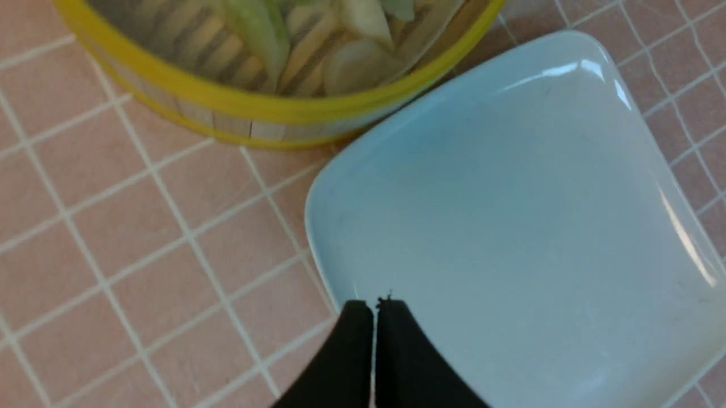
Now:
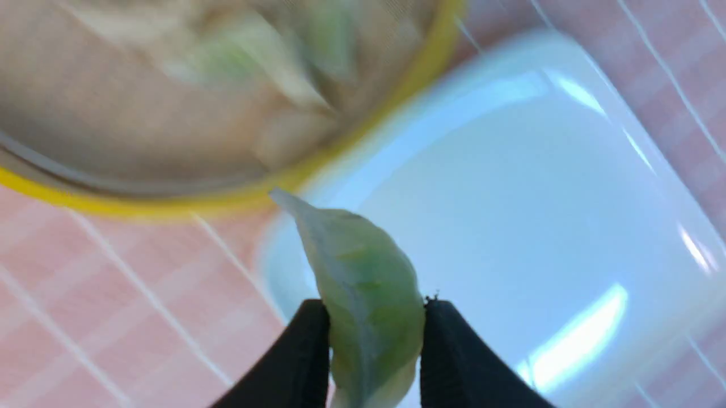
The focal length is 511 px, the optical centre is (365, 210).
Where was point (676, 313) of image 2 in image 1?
[669, 331]
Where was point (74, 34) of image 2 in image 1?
out of view
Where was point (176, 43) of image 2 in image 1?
out of view
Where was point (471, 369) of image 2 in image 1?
on the gripper
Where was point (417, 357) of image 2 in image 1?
on the gripper
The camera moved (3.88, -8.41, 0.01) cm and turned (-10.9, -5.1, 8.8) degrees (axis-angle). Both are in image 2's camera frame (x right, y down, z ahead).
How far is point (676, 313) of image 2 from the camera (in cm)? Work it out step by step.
In image 1: (669, 331)
Lens distortion: small
Corrected for the turn = (669, 331) rotated by (10.9, 5.1, -8.8) degrees = (736, 183)
Shift in y = 183 - 313 = -130 px
Pixels from centre = 183 - 210 = -27 px
Depth = (focal length × move down - pixels from centre × move ahead) / shift = (511 × (-8.41) - (-27) × 0.01) / (-130) = (-4297.51 - (-0.27)) / (-130) = -4297.24 / (-130) = 33.1 cm
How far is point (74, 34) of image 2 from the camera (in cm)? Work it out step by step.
In image 1: out of view, so can't triangulate
Estimated depth ≈ 23.7 cm
